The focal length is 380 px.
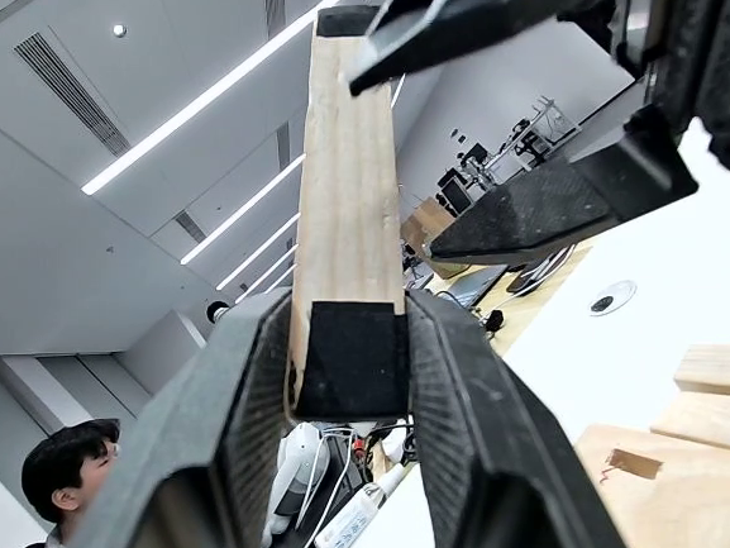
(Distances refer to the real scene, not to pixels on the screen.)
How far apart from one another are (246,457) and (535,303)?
65.3 centimetres

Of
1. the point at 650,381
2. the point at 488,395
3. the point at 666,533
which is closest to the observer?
the point at 488,395

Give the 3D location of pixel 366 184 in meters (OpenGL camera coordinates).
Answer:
(0.000, 0.026, -0.113)

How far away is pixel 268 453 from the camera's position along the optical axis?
0.237 ft

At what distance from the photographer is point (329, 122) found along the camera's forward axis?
0.12 metres

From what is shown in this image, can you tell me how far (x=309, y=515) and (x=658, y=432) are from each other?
1.693 feet

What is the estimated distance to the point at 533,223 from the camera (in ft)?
0.43

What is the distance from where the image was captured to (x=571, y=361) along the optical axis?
16.35 inches

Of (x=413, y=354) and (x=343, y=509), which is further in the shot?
(x=343, y=509)

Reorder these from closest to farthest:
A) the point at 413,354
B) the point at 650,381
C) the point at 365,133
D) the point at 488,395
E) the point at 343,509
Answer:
the point at 488,395 < the point at 413,354 < the point at 365,133 < the point at 650,381 < the point at 343,509

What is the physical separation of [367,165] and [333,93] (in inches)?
1.32

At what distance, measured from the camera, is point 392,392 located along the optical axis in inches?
3.34

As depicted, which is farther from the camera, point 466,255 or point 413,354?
point 466,255

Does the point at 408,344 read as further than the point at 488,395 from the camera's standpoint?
Yes

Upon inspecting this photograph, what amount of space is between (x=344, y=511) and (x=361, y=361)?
0.48 metres

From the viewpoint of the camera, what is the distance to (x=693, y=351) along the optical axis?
0.926 ft

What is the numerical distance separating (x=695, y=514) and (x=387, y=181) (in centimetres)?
22.5

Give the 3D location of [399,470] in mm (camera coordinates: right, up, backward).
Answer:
(45, -262, -504)

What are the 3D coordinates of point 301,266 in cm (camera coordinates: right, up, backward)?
(-1.7, 0.2, -9.9)

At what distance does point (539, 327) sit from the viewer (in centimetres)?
53.5

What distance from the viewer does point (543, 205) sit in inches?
5.29

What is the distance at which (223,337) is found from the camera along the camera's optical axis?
0.230 feet

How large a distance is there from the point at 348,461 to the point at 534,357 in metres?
0.36
